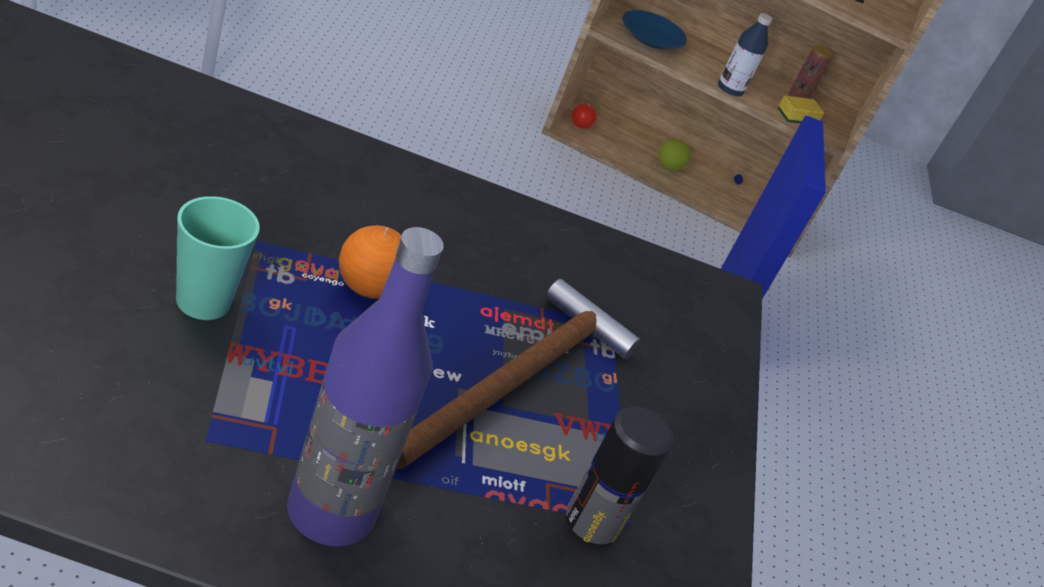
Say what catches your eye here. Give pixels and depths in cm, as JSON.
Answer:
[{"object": "cup", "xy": [209, 264], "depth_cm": 107.8}, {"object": "can", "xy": [618, 475], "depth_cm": 101.5}]

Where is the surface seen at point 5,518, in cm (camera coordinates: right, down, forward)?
(-39.5, 17.2, 92.1)

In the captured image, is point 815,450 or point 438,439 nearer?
point 438,439

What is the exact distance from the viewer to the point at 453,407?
1.113 meters

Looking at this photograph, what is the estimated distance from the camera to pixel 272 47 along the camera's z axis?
2919mm

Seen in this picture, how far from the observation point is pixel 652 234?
9.288 feet

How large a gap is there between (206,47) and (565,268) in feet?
5.133

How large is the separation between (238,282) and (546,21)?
2493 millimetres

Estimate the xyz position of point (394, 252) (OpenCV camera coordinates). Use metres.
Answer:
(-0.126, -0.041, 1.190)

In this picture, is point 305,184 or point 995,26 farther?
point 995,26

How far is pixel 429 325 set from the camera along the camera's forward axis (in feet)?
4.019

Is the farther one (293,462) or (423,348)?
(293,462)

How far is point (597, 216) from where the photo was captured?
2.816m

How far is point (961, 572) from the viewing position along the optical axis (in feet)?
7.561

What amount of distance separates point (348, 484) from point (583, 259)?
531 mm

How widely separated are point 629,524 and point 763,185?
213.5 centimetres

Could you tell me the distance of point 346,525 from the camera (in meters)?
0.974

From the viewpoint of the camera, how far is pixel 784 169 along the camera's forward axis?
2.458m
